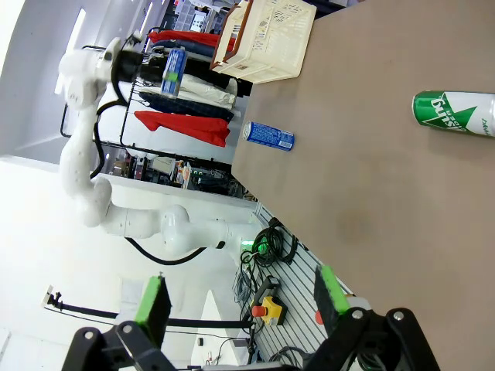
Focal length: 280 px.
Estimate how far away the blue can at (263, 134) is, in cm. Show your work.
Real size ≈ 13.6 cm
Endpoints: (244, 129), (293, 142)
Size in the image = √((293 − 244)² + (142 − 129)²) = 51 px
Depth = focal length × real size ÷ size in the image = 280 × 13.6 ÷ 51 = 74.7 cm
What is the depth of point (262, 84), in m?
1.033
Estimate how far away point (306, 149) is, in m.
0.673
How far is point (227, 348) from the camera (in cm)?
100.3
